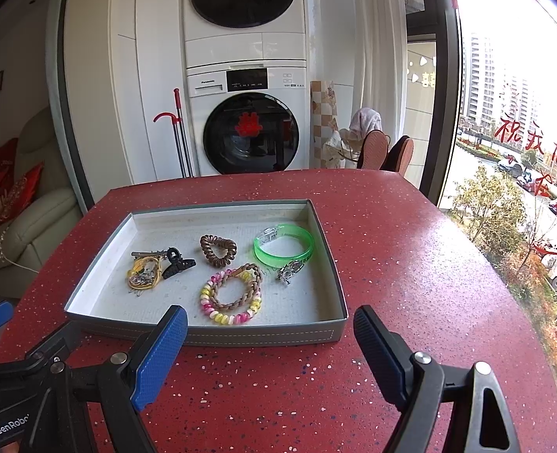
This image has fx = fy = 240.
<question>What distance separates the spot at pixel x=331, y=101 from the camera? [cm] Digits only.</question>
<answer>117.9</answer>
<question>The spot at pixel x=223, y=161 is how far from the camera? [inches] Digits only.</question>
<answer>48.5</answer>
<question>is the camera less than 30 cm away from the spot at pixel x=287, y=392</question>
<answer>yep</answer>
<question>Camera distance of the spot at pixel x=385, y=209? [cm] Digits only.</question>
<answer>40.0</answer>
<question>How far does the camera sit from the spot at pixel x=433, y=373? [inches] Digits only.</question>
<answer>2.1</answer>
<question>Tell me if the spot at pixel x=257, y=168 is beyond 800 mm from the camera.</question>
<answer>yep</answer>
